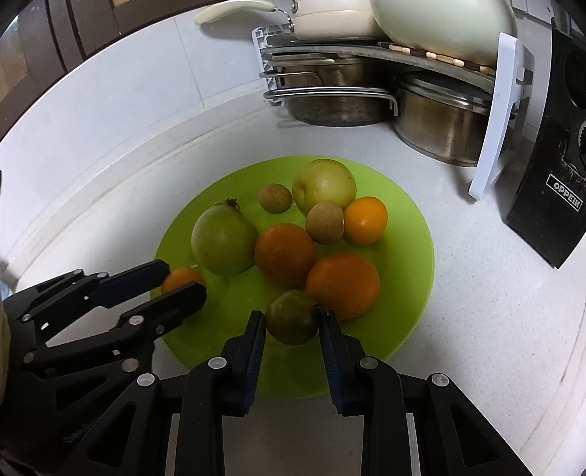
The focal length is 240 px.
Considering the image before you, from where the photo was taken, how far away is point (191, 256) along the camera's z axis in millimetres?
191

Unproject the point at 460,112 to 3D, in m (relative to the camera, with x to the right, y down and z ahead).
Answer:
(0.174, -0.135, 0.184)

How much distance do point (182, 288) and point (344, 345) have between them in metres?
0.09

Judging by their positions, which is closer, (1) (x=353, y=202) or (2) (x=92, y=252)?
(1) (x=353, y=202)

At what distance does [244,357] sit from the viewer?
0.08 metres

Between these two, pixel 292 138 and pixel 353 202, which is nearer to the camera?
pixel 353 202

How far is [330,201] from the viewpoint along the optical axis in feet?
0.52

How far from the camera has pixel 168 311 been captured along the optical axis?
0.11 metres

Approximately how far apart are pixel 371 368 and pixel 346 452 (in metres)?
0.08

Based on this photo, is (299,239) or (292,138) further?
(292,138)

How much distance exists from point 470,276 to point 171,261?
0.791 feet

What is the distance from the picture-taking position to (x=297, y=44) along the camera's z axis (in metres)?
0.26

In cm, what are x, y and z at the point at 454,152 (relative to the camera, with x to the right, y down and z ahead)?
(18.7, -10.3, 22.5)

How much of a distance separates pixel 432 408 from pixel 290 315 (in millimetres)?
73

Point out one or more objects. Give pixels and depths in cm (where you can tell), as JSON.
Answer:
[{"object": "green plate", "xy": [406, 233], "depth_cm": 16.3}, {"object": "small dark green fruit", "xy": [292, 317], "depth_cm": 10.6}, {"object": "black knife block", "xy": [560, 170]}]

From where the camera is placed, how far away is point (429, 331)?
0.429 feet

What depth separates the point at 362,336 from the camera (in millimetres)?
124

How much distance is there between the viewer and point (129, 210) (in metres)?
0.29
